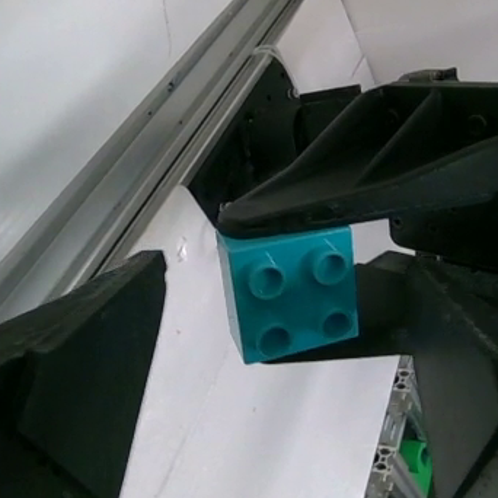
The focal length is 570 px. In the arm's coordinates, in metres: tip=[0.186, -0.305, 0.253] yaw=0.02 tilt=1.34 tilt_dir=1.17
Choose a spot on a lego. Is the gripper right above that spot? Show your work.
Lego: at (290, 284)
Going straight down, the gripper lands at: (281, 267)
Offset right in the image ≈ -0.004 m
Offset up in the image ≈ -0.005 m
Image right, in the arm's axes = (cos(yaw), sin(yaw)) = (cos(0.02), sin(0.02)) = (1.000, 0.020)
Image up, in the arm's axes = (-sin(yaw), cos(yaw)) = (-0.020, 1.000)
Move = offset right · image right + offset up · image up = -0.004 · (1.000, 0.020) + (-0.005) · (-0.020, 1.000) = (-0.004, -0.005) m
Target = tip + move = (0.186, -0.305) + (-0.004, -0.005) = (0.182, -0.310) m
Distance to move = √((-0.004)² + (-0.005)²) = 0.006 m
Lined up (within 0.02 m)? 0.006 < 0.02, so yes
